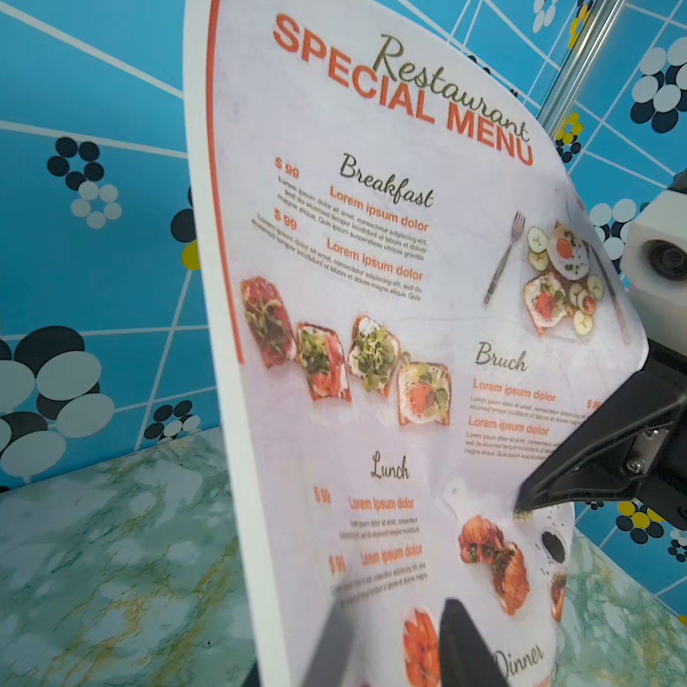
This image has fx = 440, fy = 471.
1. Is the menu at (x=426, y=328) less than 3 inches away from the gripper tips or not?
no
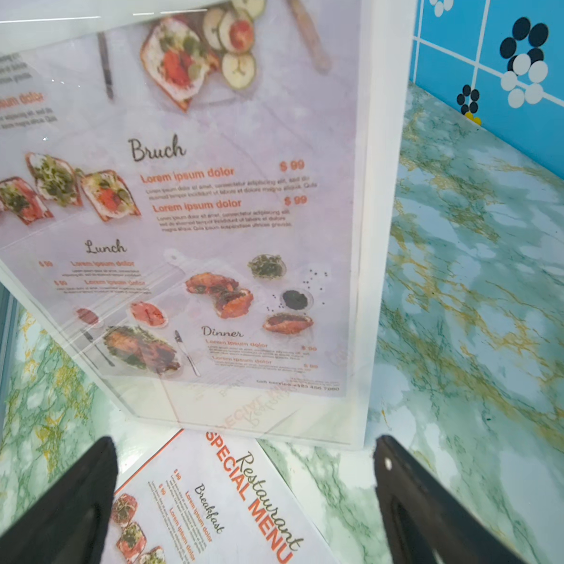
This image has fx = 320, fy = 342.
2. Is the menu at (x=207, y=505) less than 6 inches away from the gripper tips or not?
no
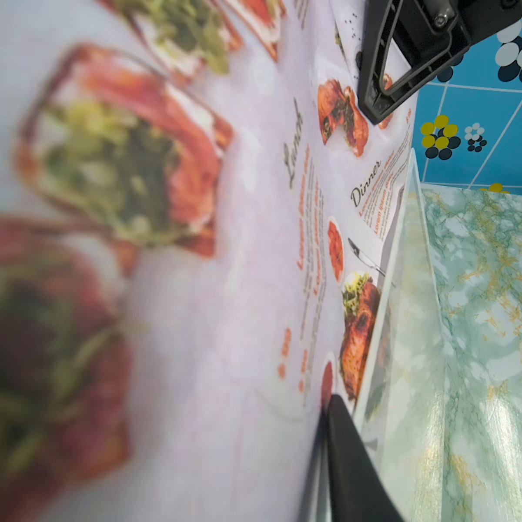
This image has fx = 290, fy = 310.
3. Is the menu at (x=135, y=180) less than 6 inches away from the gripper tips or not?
yes
